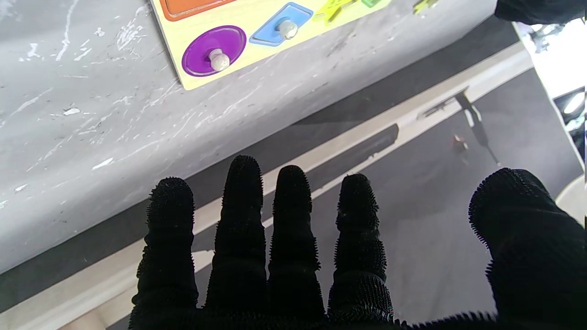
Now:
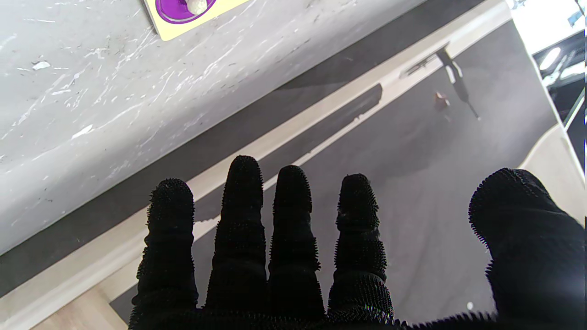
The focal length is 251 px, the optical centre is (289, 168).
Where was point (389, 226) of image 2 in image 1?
[400, 270]
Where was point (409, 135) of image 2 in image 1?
[424, 177]
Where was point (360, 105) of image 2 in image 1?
[375, 143]
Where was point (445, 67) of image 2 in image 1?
[464, 110]
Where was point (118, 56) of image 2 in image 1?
[143, 102]
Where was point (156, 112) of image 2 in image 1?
[174, 145]
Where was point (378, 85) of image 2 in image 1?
[394, 125]
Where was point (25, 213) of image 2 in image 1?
[40, 233]
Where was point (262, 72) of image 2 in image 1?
[280, 110]
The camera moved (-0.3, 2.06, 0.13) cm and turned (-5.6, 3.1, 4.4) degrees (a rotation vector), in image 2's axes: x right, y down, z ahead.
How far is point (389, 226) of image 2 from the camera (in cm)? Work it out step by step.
Same point in image 1: (400, 270)
Lens distortion: small
Corrected for the turn = (400, 270) rotated by (5.6, -3.1, -4.4) degrees = (387, 233)
Parallax in y = 233 - 226 = 7 px, too small to triangulate
Depth by eye ≈ 63.4 cm
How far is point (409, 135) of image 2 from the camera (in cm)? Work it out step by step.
Same point in image 1: (424, 177)
Lens distortion: small
Corrected for the turn = (424, 177) rotated by (5.6, -3.1, -4.4) degrees = (407, 143)
Parallax in y = 143 - 135 = 8 px, too small to triangulate
Depth by eye ≈ 67.8 cm
